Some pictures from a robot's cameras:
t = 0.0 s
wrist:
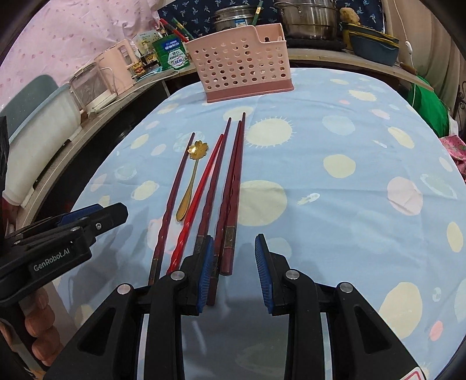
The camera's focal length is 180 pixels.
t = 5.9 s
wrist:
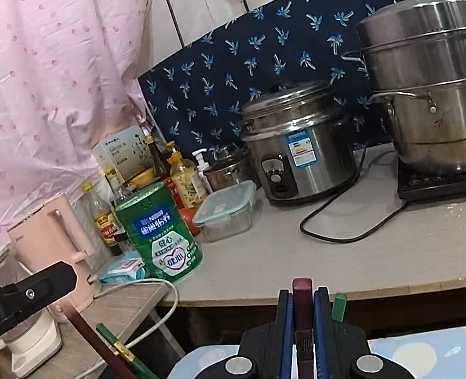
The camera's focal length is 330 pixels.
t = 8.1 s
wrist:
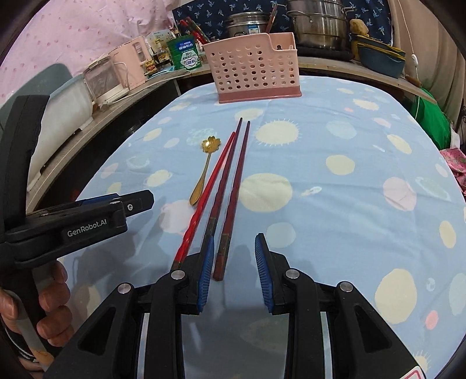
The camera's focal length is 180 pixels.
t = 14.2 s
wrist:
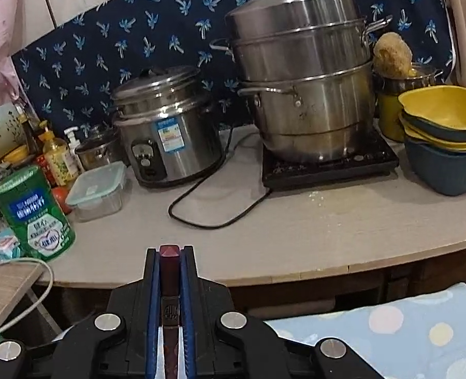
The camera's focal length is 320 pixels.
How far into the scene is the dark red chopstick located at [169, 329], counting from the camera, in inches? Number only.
4.4
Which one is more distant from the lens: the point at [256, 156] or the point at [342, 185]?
point at [256, 156]
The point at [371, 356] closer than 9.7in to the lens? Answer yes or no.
no
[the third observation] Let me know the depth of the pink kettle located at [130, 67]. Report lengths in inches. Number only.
21.7
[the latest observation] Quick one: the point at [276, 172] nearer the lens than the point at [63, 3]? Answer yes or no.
yes
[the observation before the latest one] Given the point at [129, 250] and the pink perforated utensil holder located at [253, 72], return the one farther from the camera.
pink perforated utensil holder located at [253, 72]
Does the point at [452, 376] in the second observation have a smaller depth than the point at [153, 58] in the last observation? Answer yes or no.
yes
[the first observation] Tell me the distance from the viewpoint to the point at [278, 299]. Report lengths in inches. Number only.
2.6
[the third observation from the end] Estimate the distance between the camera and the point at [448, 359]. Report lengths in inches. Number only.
10.8
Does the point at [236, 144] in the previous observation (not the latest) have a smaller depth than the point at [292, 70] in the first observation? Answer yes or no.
yes
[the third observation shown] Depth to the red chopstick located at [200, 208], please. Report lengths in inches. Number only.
7.0
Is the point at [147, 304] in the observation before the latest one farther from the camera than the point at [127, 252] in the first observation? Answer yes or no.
no
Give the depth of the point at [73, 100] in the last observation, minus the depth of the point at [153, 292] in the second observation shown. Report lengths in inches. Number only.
15.6
